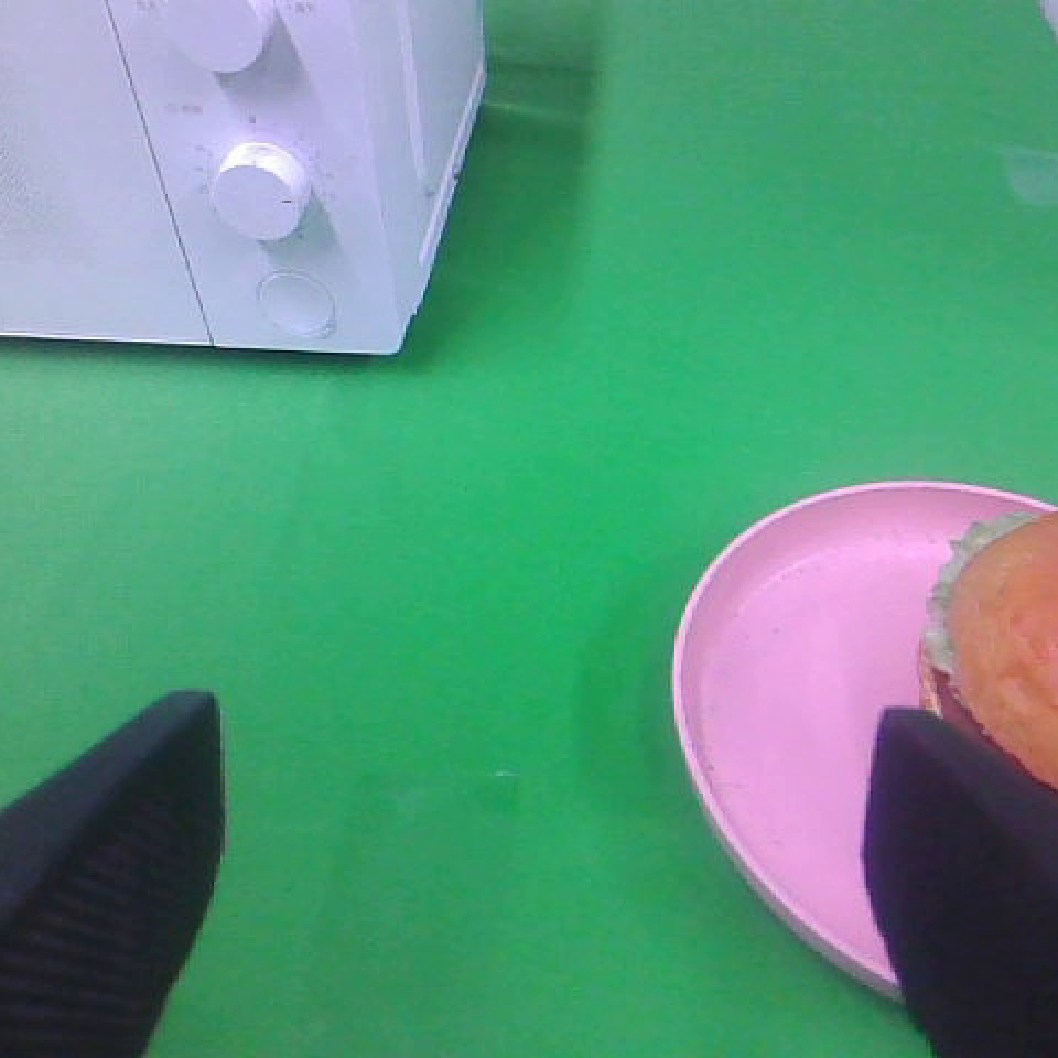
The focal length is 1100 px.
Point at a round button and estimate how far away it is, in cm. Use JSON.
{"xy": [225, 34], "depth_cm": 39.6}
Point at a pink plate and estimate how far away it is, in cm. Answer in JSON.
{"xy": [803, 622], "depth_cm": 42.4}
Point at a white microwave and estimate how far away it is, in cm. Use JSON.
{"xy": [225, 175], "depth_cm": 43.7}
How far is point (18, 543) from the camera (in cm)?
46.2
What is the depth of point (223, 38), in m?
0.398
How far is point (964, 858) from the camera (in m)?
0.100
